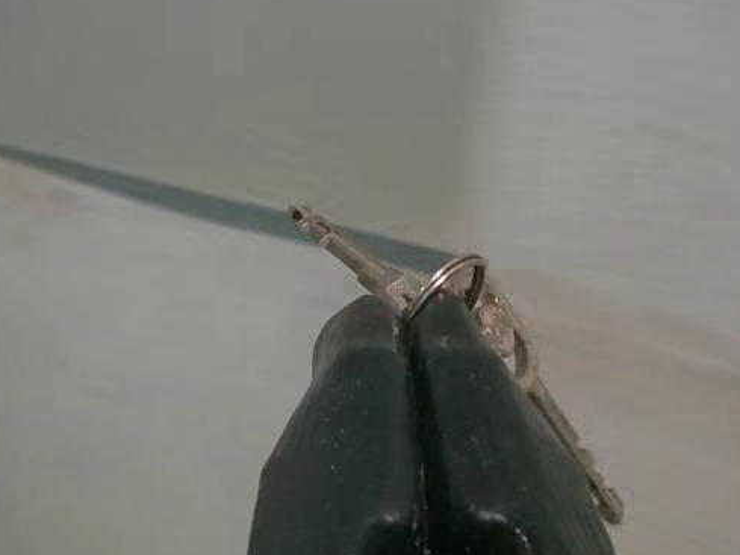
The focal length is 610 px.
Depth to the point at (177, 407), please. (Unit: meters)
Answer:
Estimated at 0.310m.
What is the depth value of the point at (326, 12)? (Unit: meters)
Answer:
The point at (326, 12) sits about 0.200m away.
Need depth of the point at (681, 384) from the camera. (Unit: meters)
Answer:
0.186m, roughly.
